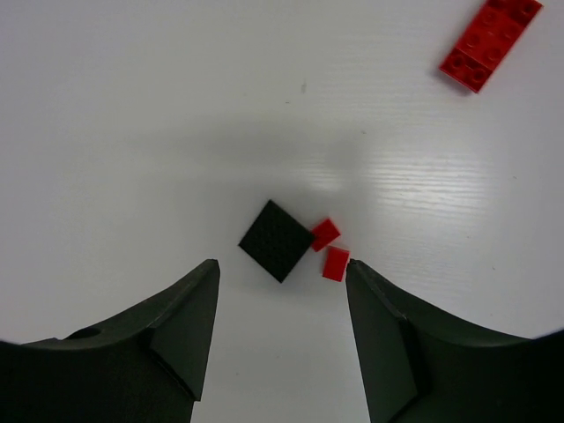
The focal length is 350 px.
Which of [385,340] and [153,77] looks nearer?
[385,340]

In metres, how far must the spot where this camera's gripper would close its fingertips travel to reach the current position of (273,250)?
0.128

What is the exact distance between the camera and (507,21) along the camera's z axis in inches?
8.75

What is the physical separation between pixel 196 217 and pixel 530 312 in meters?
0.270

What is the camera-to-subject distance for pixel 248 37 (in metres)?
0.265

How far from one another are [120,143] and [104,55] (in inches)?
2.86

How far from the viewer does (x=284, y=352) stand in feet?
0.959

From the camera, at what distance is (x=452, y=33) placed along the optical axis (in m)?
0.242

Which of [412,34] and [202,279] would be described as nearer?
[202,279]

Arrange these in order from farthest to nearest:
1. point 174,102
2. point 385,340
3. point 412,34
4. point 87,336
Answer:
point 174,102 → point 412,34 → point 385,340 → point 87,336

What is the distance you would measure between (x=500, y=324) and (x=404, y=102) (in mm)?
183

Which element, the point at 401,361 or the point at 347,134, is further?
the point at 347,134

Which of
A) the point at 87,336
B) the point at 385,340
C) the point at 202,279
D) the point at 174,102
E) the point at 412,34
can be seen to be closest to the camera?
the point at 87,336

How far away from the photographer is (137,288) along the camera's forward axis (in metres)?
0.308

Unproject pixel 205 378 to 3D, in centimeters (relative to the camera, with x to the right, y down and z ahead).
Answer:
(-7.4, 14.5, 30.8)

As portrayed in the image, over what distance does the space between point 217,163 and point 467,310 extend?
0.227m

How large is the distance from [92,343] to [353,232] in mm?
225

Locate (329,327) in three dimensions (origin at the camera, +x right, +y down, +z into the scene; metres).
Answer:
(0.033, 0.091, 0.283)

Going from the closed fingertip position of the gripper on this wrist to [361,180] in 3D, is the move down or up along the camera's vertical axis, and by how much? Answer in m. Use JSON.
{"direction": "up", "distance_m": 0.049}

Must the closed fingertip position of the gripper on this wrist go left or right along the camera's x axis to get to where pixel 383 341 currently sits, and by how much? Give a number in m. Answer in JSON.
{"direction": "right", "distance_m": 0.029}

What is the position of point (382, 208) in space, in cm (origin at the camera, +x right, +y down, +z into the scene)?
(7.1, -0.6, 26.4)

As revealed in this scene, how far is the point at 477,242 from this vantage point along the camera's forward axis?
0.256 m

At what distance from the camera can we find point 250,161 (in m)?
0.277

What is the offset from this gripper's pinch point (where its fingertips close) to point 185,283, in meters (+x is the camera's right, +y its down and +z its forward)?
(-0.031, 0.000, -0.036)

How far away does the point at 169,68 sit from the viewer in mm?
278

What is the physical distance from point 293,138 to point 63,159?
0.205 m

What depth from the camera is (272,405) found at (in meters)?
0.300
